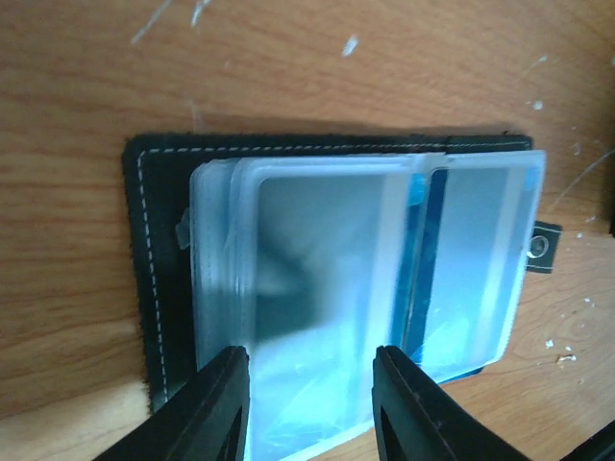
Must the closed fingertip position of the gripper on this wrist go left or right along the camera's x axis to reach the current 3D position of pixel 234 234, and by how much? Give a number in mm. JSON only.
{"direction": "left", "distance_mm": 17}

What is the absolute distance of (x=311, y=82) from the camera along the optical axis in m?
0.099

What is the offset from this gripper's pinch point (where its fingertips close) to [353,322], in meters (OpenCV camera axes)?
(0.013, -0.008, 0.018)

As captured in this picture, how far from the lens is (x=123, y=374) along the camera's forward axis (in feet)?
0.301

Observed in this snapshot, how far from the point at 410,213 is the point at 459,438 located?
0.235 feet

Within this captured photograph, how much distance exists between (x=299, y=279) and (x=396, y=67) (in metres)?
0.070

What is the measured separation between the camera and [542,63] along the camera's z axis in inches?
5.98

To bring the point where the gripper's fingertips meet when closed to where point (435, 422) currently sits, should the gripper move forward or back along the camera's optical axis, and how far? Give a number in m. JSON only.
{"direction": "back", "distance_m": 0.037}

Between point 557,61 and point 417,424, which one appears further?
point 557,61

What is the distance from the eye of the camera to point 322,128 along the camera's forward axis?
10.4 centimetres

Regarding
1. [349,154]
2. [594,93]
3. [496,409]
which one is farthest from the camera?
[496,409]

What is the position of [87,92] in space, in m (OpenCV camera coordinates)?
(-0.043, -0.027, 0.073)

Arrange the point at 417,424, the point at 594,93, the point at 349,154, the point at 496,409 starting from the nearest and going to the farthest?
the point at 417,424 → the point at 349,154 → the point at 594,93 → the point at 496,409

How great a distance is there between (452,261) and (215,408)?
0.098m

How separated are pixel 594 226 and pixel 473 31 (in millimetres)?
166

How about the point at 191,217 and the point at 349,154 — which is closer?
the point at 191,217

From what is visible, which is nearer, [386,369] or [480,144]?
[386,369]

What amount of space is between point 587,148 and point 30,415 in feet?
0.818

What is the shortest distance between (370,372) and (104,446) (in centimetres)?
7.9

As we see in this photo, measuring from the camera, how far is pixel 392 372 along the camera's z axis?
7.8 cm

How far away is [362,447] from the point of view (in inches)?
6.06

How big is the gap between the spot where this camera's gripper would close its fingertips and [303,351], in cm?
1.0

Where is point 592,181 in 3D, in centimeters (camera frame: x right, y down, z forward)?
(16.0, -2.8, 20.6)

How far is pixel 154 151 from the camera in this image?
81 mm

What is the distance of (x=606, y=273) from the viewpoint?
0.256 meters

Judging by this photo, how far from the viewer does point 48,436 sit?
3.39 inches

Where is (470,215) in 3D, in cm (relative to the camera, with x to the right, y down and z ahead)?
(5.8, -0.6, 13.1)
